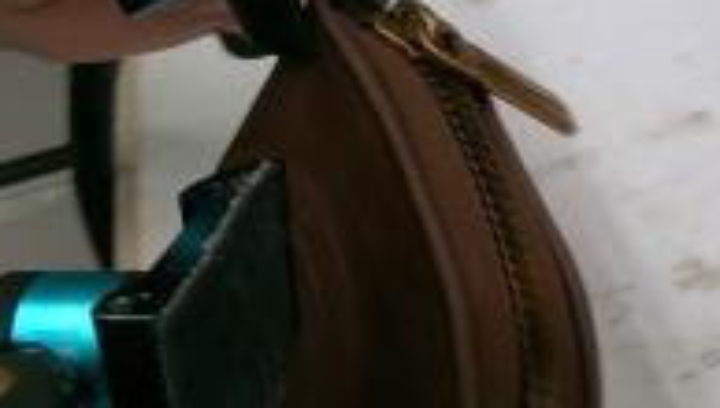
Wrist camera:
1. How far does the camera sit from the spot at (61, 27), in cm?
29.0 centimeters
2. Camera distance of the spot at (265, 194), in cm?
10.7 centimeters
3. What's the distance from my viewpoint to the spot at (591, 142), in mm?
287 millimeters
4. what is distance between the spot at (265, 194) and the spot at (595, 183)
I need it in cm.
19.0 centimeters
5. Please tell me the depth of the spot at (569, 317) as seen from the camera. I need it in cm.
14.0 centimeters
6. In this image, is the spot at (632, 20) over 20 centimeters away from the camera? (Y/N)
Y
